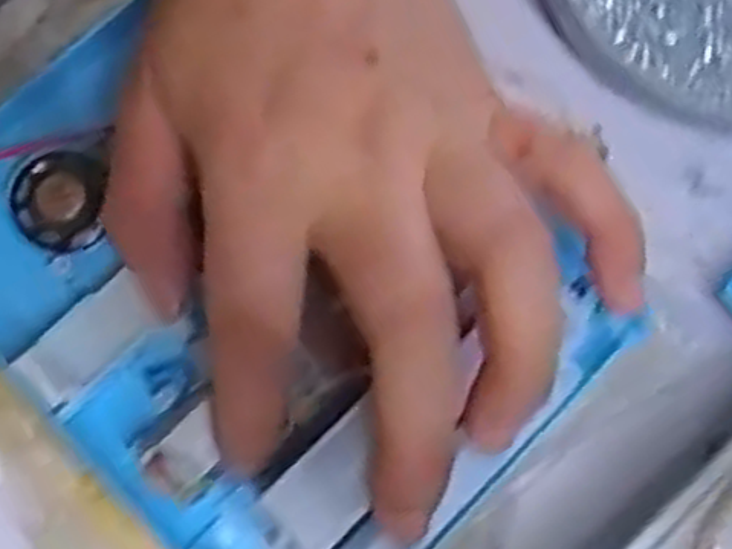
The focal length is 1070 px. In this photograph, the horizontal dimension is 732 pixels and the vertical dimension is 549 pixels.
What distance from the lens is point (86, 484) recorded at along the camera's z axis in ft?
0.889

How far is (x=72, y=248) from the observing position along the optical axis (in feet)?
0.930

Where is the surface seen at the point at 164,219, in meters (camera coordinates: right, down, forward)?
(-0.049, -0.014, 0.260)

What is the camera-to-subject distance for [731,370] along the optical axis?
325 mm

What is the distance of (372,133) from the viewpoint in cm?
23.3

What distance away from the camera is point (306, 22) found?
0.788ft

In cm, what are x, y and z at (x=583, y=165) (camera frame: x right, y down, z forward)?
(5.1, -2.6, 25.0)

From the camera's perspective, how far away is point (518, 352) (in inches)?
9.02

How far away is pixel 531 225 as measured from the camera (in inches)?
8.90

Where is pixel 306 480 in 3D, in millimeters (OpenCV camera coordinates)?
(-14, 47, 251)

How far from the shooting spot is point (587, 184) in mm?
249

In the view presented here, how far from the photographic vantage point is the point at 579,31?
33.2 centimetres
